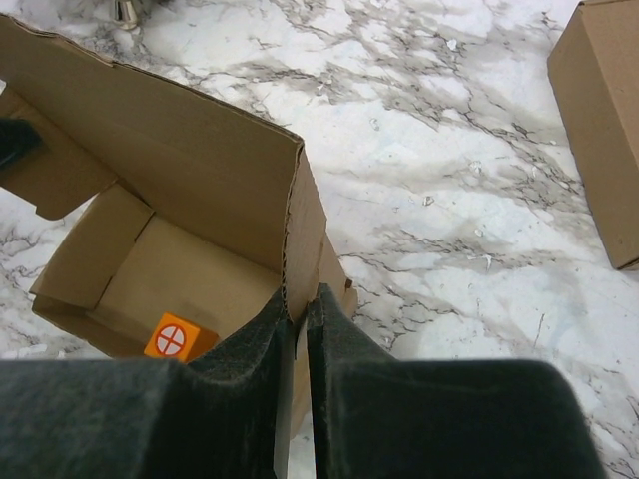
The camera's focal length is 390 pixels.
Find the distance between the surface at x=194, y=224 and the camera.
Estimated at 26.0 cm.
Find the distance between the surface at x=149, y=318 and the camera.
Estimated at 27.6 cm.
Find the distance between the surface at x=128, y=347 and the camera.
Estimated at 26.3 cm.
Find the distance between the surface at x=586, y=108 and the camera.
Estimated at 26.5 cm.
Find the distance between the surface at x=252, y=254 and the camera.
Estimated at 25.5 cm.
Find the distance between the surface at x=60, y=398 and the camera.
Estimated at 3.2 cm.
